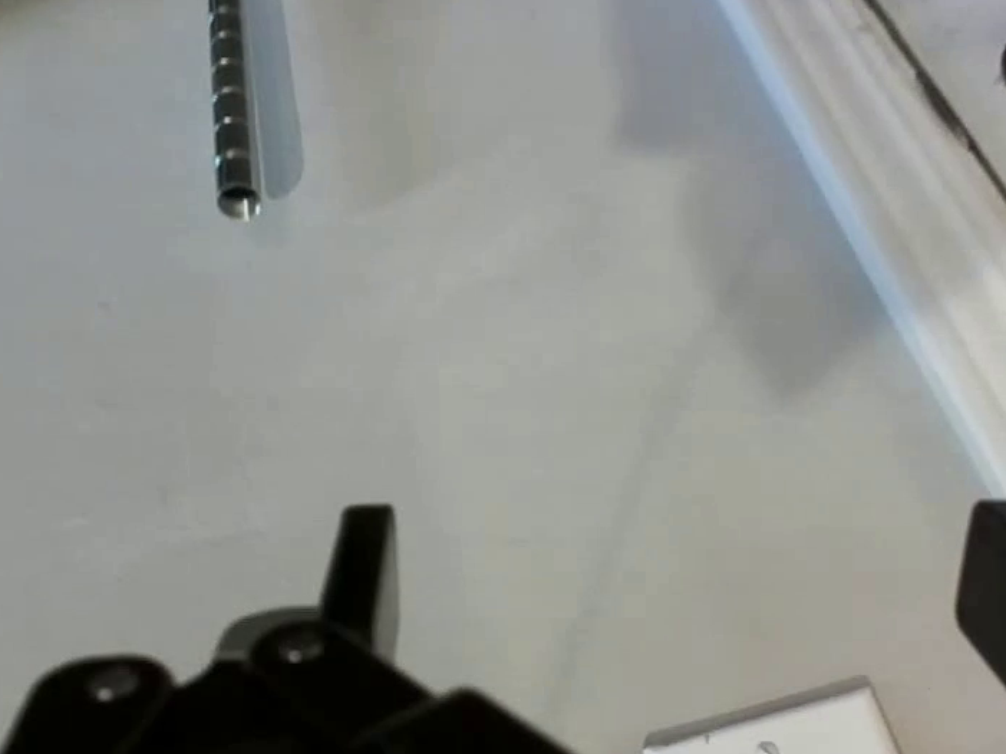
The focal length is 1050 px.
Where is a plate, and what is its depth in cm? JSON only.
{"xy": [788, 736], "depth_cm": 35.7}
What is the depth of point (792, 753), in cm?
35.3
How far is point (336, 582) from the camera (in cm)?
13.3
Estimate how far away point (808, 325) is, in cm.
44.8
